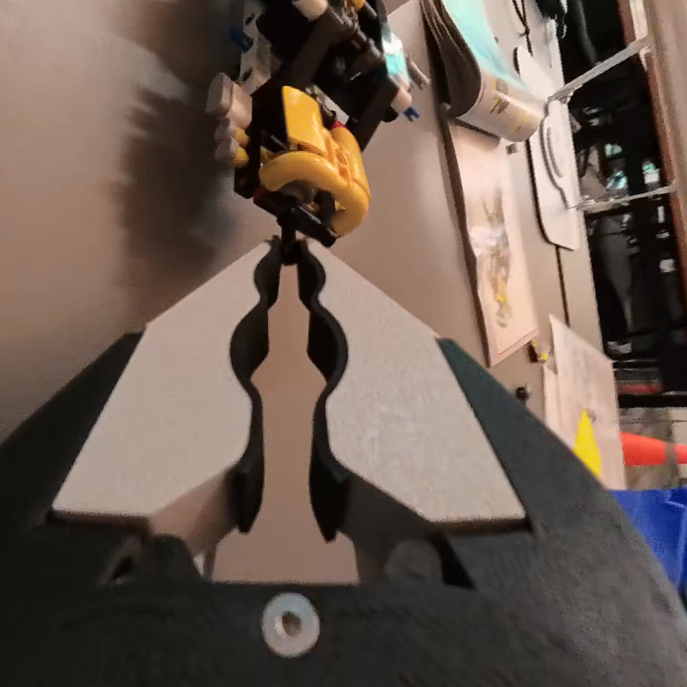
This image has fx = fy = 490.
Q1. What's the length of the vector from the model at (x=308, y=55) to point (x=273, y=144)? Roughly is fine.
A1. About 31 millimeters.

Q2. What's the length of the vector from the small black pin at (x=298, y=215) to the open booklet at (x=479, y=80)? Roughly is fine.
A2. About 264 millimeters.

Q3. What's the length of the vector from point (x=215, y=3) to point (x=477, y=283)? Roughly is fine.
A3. About 256 millimeters.

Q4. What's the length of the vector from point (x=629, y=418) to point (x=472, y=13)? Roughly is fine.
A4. About 4899 millimeters.

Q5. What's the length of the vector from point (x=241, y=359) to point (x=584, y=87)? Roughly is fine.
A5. About 2335 millimeters.

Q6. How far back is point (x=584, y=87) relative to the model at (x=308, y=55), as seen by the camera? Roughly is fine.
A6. About 1812 millimeters.

